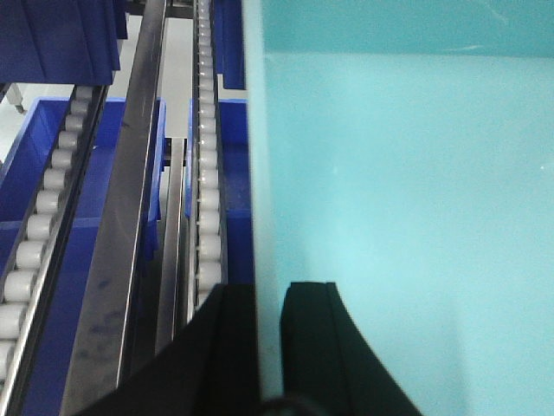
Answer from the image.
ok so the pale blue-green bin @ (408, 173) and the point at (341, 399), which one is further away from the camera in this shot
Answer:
the pale blue-green bin @ (408, 173)
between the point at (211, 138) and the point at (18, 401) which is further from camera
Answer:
the point at (211, 138)
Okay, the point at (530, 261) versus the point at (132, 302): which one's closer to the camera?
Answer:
the point at (530, 261)
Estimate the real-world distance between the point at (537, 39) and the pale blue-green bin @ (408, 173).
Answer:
approximately 9.3 cm
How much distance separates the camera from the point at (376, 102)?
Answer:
approximately 22.2 cm
